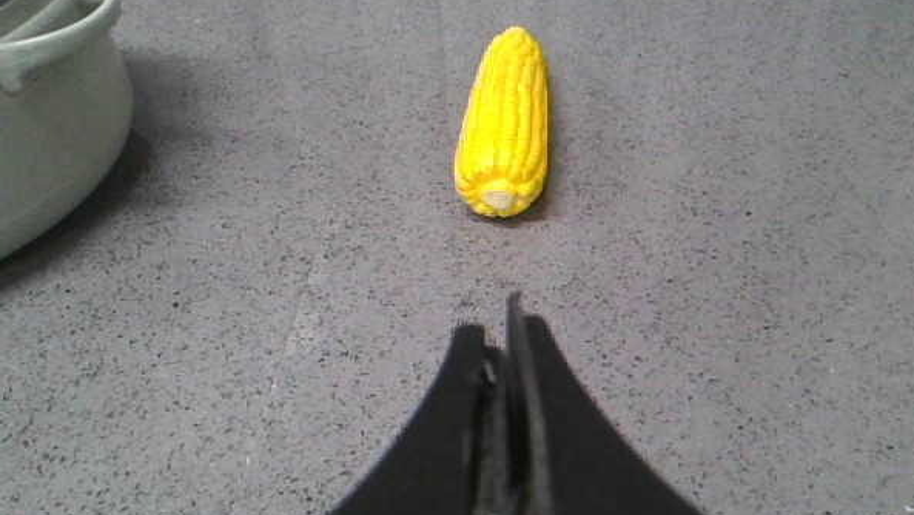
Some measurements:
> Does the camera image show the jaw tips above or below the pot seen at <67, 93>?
below
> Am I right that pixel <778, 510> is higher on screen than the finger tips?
no
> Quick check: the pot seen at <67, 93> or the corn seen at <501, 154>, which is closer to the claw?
the corn
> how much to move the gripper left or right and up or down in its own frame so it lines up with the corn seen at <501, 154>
right: 2 mm; down: 62 mm
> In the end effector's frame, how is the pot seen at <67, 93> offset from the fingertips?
left: 215 mm; down: 26 mm; forward: 272 mm
